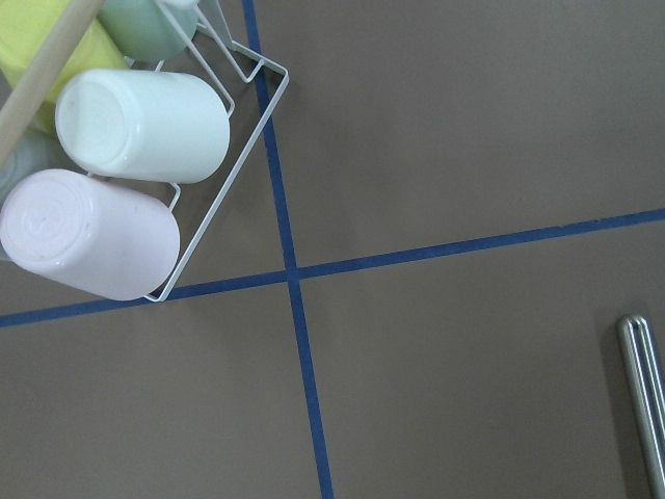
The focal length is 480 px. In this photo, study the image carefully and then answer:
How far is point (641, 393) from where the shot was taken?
1.307 feet

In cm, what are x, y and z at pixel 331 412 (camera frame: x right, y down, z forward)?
(-0.1, 13.2, 40.1)

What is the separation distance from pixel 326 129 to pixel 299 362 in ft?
0.661

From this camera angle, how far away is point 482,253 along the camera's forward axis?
41.3 cm

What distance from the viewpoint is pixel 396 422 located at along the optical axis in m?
0.400

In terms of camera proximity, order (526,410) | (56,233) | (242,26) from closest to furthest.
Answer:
(56,233), (526,410), (242,26)

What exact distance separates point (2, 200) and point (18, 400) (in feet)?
0.724

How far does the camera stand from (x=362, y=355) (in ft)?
1.328

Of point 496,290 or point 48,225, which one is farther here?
point 496,290

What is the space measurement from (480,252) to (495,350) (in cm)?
8.4

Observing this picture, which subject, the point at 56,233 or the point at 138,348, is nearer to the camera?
the point at 56,233

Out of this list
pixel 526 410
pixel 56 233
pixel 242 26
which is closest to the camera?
pixel 56 233

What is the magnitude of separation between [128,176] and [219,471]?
25.3 cm

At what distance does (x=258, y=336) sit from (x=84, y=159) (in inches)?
7.89

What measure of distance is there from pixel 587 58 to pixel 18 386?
56.6 cm

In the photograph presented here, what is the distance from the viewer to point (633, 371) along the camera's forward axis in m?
0.401

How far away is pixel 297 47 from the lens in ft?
1.408

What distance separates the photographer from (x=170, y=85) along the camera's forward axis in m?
0.286

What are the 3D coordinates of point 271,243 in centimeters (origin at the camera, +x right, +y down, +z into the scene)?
(-5.2, -0.7, 41.3)

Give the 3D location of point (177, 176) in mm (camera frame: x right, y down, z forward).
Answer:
(-100, -49, 310)

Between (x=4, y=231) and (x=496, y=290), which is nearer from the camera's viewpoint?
(x=4, y=231)

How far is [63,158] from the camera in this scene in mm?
291

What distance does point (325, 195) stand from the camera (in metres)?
0.417
